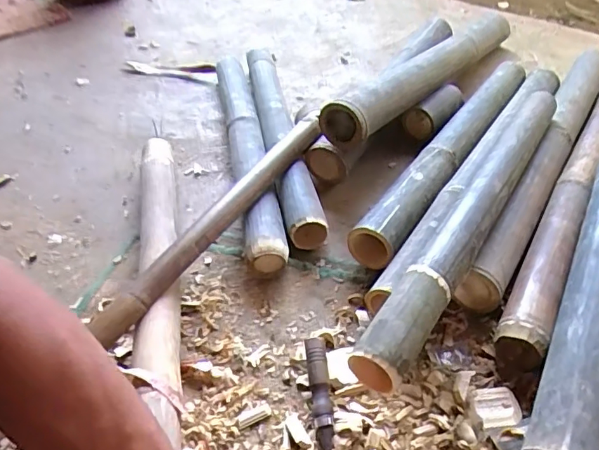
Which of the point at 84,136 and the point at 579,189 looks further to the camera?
the point at 84,136

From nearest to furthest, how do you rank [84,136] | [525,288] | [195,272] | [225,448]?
1. [225,448]
2. [525,288]
3. [195,272]
4. [84,136]

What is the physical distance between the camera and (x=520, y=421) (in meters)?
0.538

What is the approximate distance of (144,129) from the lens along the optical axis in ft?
3.550

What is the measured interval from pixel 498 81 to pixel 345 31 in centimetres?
49.9

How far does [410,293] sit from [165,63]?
3.102 ft

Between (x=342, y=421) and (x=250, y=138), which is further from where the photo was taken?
(x=250, y=138)

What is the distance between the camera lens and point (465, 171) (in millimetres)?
788

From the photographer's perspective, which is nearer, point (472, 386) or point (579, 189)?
point (472, 386)

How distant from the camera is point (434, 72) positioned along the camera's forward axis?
2.994 ft

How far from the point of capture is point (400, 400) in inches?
22.78

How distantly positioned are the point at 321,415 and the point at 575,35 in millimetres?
1274

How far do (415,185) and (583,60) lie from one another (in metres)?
0.624

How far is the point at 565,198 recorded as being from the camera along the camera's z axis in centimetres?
73.9

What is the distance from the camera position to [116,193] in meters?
0.912

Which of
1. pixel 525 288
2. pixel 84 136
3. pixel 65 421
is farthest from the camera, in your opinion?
pixel 84 136

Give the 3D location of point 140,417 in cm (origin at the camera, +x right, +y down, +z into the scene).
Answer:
(-10.8, 13.1, 34.7)

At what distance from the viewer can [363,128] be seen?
0.783 metres

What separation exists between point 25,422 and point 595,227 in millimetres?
665

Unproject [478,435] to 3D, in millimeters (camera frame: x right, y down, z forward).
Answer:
(197, 232, 534)

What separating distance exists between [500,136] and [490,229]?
0.218 meters

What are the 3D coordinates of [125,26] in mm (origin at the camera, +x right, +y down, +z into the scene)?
(-457, -525, 1345)

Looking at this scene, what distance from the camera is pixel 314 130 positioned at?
2.873 feet
